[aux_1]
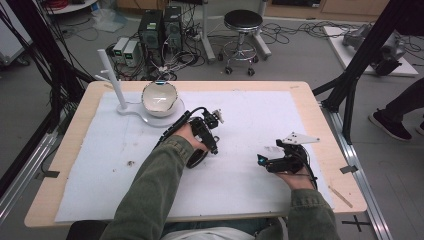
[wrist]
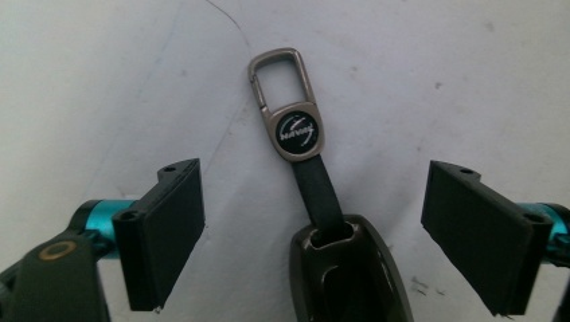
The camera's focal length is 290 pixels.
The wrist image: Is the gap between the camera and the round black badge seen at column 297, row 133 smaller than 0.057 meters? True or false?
false
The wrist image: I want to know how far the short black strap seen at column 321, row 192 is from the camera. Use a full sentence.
The short black strap seen at column 321, row 192 has a depth from the camera of 0.105 meters.
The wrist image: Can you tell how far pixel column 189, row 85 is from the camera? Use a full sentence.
Pixel column 189, row 85 lies at roughly 0.112 meters from the camera.
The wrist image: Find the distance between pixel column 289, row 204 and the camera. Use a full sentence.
Judging by eye, pixel column 289, row 204 is 0.116 meters from the camera.
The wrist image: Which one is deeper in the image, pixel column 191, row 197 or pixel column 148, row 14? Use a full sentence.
As for pixel column 148, row 14 and pixel column 191, row 197, the farther away is pixel column 148, row 14.
